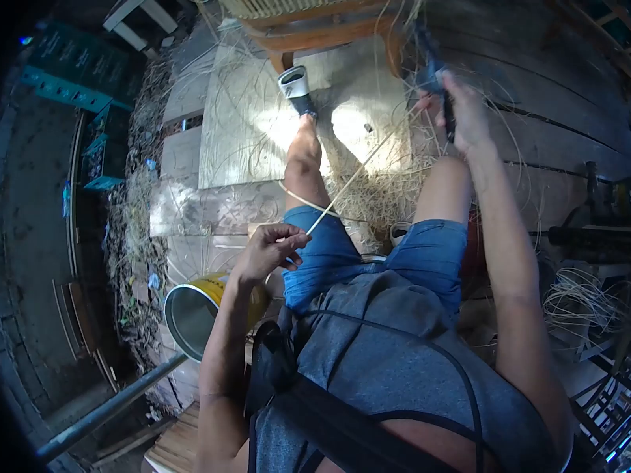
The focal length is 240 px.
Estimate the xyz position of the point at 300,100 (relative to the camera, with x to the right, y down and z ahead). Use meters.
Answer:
(-0.066, -0.497, 0.791)

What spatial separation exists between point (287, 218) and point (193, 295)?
0.557m

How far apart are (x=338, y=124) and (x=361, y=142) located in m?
0.120

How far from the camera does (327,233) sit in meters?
0.531

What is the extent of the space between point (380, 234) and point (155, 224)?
45.07 inches

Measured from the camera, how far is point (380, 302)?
1.162ft

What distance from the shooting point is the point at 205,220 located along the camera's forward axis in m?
1.040

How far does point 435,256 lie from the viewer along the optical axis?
0.457 metres

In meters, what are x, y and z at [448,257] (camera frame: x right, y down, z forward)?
(0.270, 0.044, 0.443)

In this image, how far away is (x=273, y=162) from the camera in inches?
37.40

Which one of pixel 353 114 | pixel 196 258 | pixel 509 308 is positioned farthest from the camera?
pixel 196 258

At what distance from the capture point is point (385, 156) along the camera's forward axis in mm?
846

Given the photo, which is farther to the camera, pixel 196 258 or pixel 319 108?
pixel 196 258

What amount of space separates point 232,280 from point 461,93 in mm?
422

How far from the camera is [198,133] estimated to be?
1011 mm

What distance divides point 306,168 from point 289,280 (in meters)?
0.262

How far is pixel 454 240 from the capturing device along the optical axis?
438 mm

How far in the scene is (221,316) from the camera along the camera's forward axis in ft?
1.124

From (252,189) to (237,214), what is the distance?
0.127 metres

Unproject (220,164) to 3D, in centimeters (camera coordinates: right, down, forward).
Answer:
(-43.1, -31.9, 99.7)

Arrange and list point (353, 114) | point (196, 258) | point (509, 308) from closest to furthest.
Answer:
1. point (509, 308)
2. point (353, 114)
3. point (196, 258)

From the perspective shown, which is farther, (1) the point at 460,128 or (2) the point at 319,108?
(2) the point at 319,108
